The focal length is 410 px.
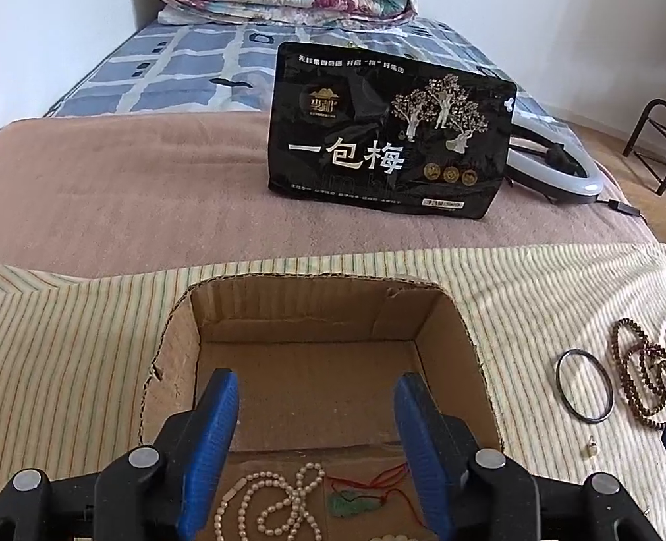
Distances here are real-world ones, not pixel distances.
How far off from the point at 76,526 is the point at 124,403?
7.55 inches

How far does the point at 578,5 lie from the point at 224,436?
2054 mm

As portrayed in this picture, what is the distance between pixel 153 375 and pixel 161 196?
9.51 inches

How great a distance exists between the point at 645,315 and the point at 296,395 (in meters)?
0.40

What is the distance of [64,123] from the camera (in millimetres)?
440

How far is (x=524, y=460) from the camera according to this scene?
242 millimetres

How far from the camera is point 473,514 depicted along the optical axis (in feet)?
0.21

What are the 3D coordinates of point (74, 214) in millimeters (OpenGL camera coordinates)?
(-253, 56, -339)

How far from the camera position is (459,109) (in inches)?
14.18

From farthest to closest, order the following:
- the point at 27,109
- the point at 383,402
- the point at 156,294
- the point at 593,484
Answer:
1. the point at 27,109
2. the point at 156,294
3. the point at 383,402
4. the point at 593,484

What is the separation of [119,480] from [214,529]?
0.16 m

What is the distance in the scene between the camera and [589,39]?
4.593 ft

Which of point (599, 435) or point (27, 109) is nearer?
point (599, 435)

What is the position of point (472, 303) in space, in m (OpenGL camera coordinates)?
(0.121, -0.028, -0.336)

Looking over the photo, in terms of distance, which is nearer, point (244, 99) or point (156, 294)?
point (156, 294)

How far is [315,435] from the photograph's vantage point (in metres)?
0.23

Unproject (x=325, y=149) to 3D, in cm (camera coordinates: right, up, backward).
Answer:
(-0.7, 11.4, -37.1)

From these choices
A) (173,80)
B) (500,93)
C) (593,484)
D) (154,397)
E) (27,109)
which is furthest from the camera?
(173,80)

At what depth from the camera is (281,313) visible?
260 millimetres

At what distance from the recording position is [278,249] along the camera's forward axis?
349 millimetres

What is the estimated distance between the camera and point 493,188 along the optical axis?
1.291ft

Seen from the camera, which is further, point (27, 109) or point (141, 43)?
point (141, 43)

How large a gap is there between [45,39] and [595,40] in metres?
2.08
